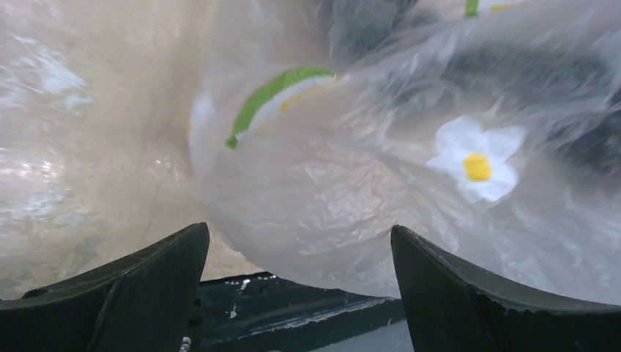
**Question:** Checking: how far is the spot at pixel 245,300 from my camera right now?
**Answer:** 0.289 meters

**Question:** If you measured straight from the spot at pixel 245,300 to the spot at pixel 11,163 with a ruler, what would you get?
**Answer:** 0.197 meters

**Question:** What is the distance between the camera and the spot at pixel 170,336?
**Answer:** 0.109 meters

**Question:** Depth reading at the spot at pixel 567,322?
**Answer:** 0.047 meters

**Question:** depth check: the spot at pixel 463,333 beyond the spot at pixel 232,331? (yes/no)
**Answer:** No

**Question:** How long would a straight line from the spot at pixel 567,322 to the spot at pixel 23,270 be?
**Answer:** 0.267 meters

